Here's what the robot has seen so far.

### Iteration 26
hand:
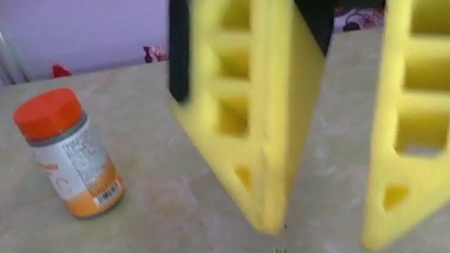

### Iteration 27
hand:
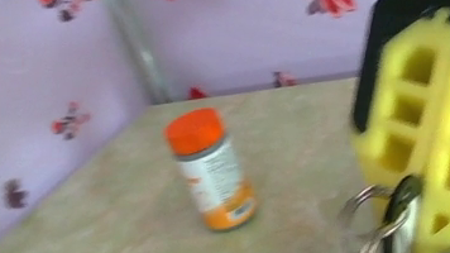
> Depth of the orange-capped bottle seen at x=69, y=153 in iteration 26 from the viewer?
40.7 cm
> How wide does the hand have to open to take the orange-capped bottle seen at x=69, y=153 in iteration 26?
4.8 cm
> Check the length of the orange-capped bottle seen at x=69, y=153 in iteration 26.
11.5 cm
